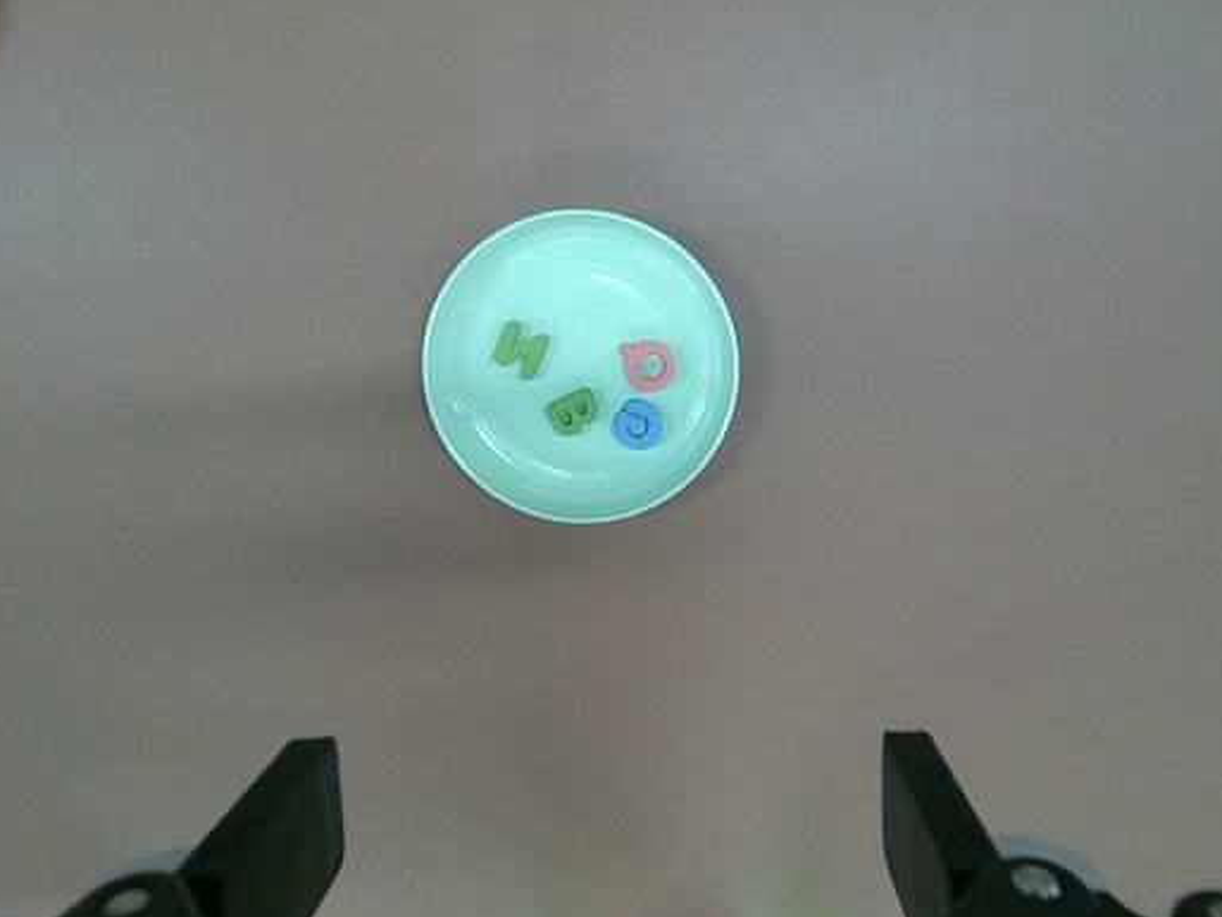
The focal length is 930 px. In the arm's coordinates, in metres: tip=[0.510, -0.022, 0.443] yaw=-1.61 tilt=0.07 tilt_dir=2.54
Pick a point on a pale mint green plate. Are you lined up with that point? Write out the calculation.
Pale mint green plate: pixel (582, 367)
Spot straight below the gripper: (674, 388)
Gap right in the picture: about -0.060 m
Gap up in the picture: about 0.014 m
Picture right, in the arm's axes = (cos(yaw), sin(yaw)) = (cos(-1.61), sin(-1.61)) = (-0.039, -0.999)
Picture up, in the arm's axes = (-sin(yaw), cos(yaw)) = (0.999, -0.039)
Move = gap right * picture right + gap up * picture up = -0.060 * (-0.039, -0.999) + 0.014 * (0.999, -0.039) = (0.016, 0.059) m
Target = tip + move = (0.510, -0.022) + (0.016, 0.059) = (0.526, 0.037) m
Length of the move = sqrt(0.016^2 + 0.059^2) = 0.061 m
Lined up (within 0.02 m)? 0.061 >= 0.02, so no
